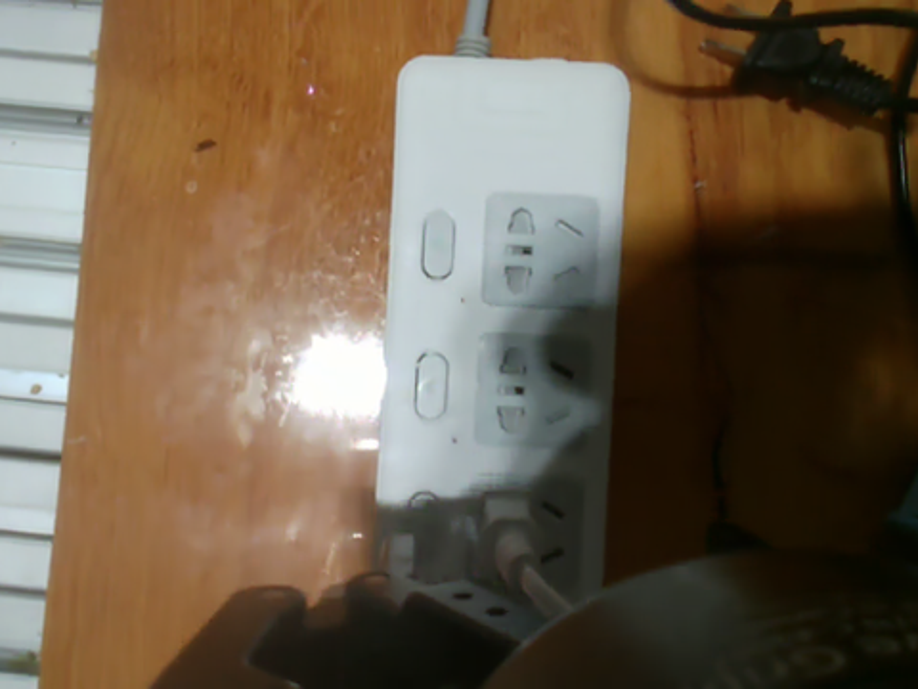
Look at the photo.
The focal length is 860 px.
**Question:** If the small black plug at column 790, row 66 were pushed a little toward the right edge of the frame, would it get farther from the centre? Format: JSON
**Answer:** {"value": "yes"}

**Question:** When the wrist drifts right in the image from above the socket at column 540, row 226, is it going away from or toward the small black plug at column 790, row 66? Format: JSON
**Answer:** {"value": "toward"}

